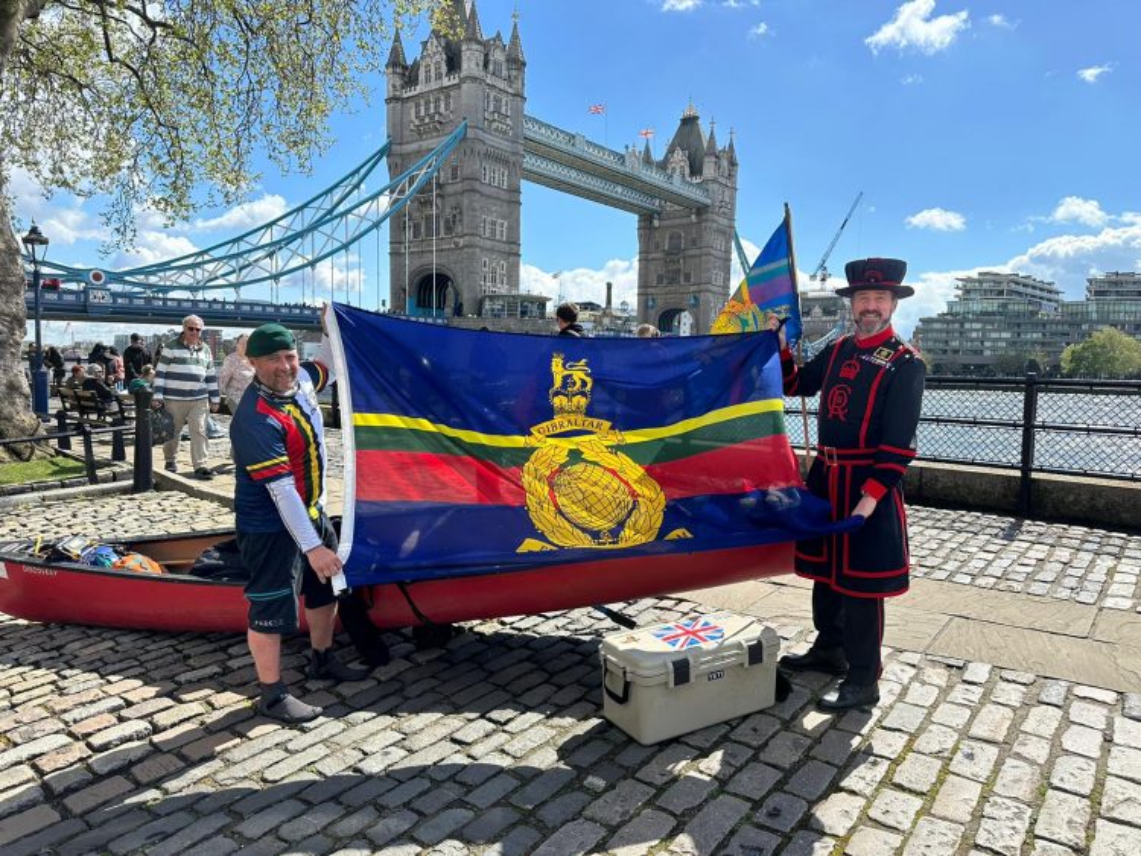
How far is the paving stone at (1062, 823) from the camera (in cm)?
283.2
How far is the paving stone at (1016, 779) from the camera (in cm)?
308.8
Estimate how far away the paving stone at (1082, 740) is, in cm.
338.7
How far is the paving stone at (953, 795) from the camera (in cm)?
296.5
